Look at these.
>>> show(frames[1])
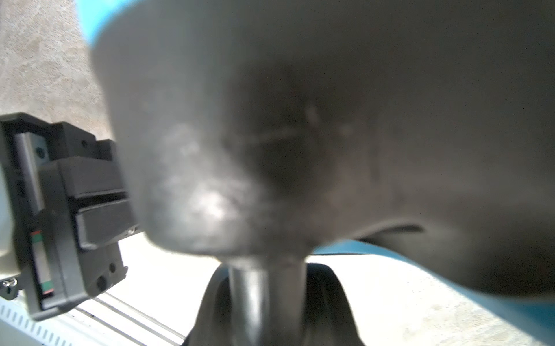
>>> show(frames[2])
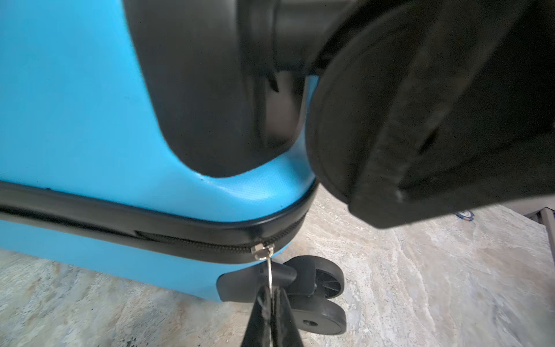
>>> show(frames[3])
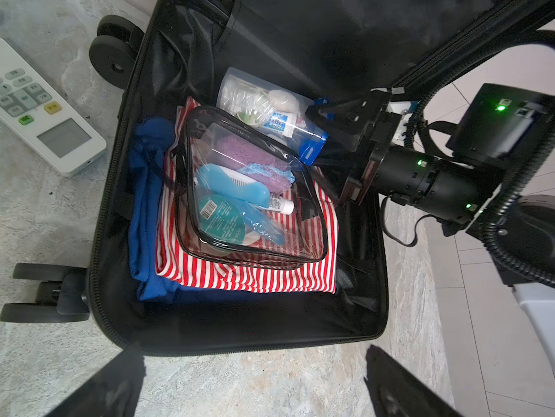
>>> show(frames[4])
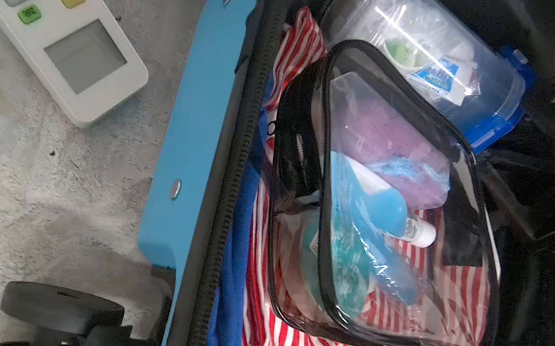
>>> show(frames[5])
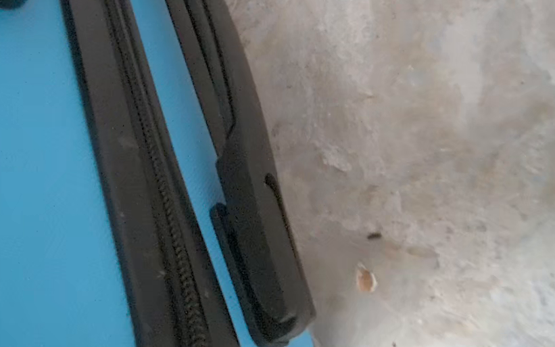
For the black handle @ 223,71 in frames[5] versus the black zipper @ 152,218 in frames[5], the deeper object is the black handle.
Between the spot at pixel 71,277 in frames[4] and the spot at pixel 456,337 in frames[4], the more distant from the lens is the spot at pixel 456,337 in frames[4].
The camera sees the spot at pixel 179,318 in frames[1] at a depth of 300 mm.
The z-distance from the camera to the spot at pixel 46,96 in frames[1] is 269 mm.
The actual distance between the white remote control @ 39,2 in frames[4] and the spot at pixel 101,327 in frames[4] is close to 159 mm.
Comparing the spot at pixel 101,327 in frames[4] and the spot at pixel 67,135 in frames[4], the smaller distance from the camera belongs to the spot at pixel 101,327 in frames[4].
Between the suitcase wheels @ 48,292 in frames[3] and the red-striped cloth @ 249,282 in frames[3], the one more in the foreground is the suitcase wheels.
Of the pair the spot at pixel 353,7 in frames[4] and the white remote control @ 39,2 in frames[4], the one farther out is the spot at pixel 353,7 in frames[4].
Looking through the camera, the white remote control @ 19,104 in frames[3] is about 202 mm away.
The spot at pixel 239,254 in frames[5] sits 124 mm from the camera.
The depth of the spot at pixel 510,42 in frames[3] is 316 mm.
